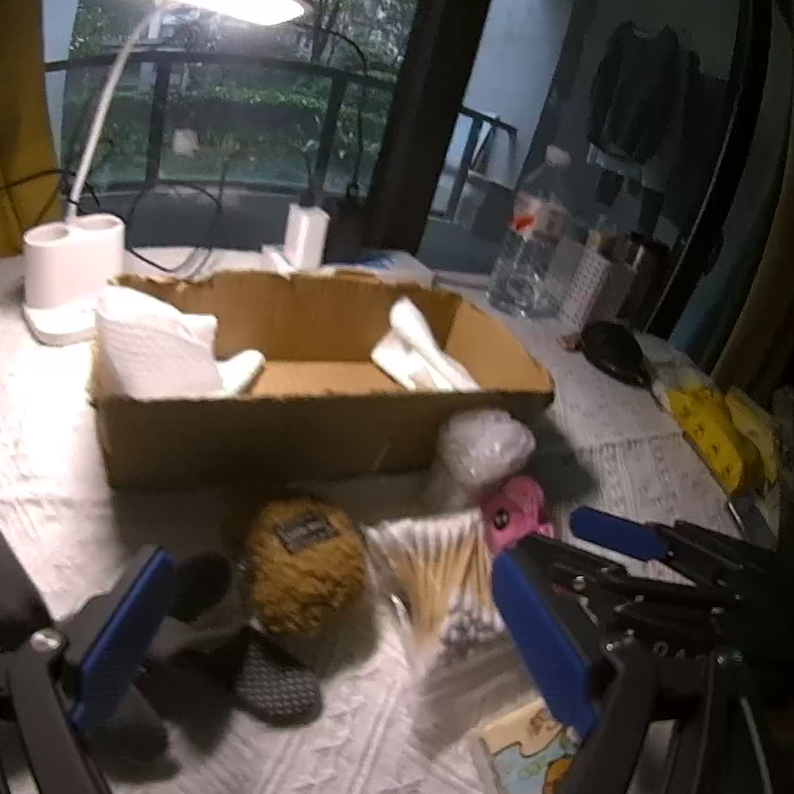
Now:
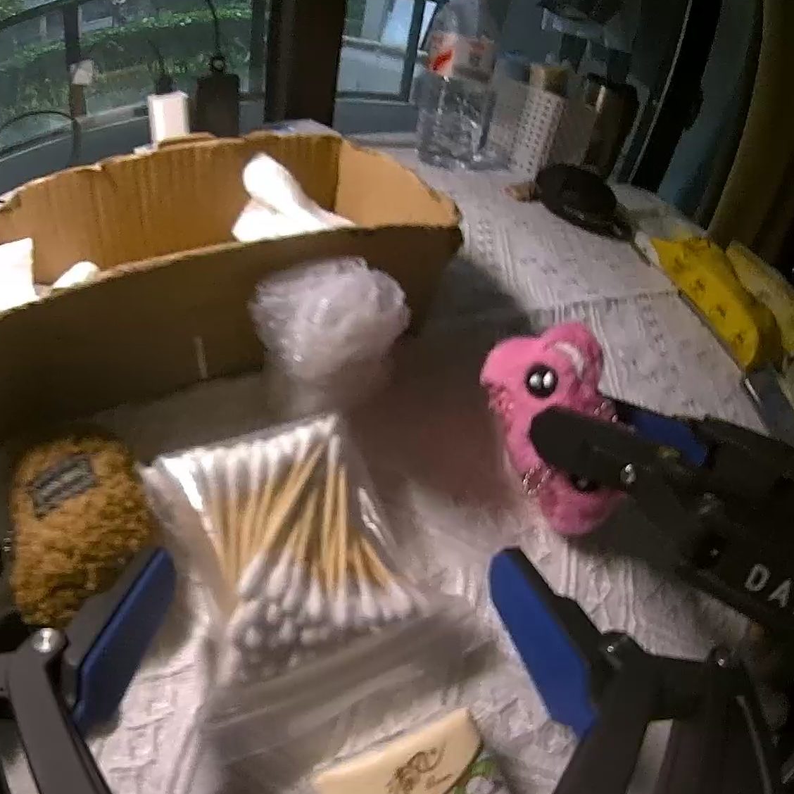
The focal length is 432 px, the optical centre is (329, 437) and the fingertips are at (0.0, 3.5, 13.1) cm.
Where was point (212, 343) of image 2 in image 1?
[392, 449]
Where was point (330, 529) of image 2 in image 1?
[483, 577]
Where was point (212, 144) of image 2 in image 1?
[373, 282]
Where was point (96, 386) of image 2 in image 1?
[292, 462]
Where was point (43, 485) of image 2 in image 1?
[290, 529]
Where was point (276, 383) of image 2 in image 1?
[436, 484]
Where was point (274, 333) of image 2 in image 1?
[456, 452]
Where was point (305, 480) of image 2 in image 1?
[472, 546]
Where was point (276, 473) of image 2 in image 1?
[456, 541]
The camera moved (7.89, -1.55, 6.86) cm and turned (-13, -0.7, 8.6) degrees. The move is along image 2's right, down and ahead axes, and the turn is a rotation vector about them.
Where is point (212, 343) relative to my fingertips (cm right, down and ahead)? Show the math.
Same point in image 1: (392, 449)
Lens distortion: small
With the camera's turn undone = (392, 449) rotated by (13, 0.7, -8.6) degrees = (392, 340)
Shift in x = 392 - 212 = 180 px
Pixels from centre = 392 - 329 = 63 px
Depth = (focal length × move right - pixels from centre × move ahead) / shift = (432 × 7.89 - 63 × 6.86) / 180 = (3408.48 - 432.18) / 180 = 2976.3 / 180 = 16.5 cm
Right of the camera ≈ -4.7 cm
Down from the camera ≈ -3.7 cm
From the fingertips = (right, down, depth) - fingertips = (-4.7, -3.7, 16.5) - (0.0, 3.5, 13.1) = (-4.7, -7.2, 3.4) cm
Between the fingers? no
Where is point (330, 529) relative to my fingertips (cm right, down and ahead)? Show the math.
Same point in image 1: (483, 577)
Lens distortion: too large to triangulate
Depth ≈ 11.9 cm
Right of the camera = (x - centre x) × depth / focal length = (330 - 329) × 11.9 / 432 = 0.0 cm
Down from the camera = (y - centre y) × depth / focal length = (529 - 437) × 11.9 / 432 = 2.5 cm
From the fingertips = (right, down, depth) - fingertips = (0.0, 2.5, 11.9) - (0.0, 3.5, 13.1) = (0.0, -1.0, -1.2) cm
Between the fingers? maybe
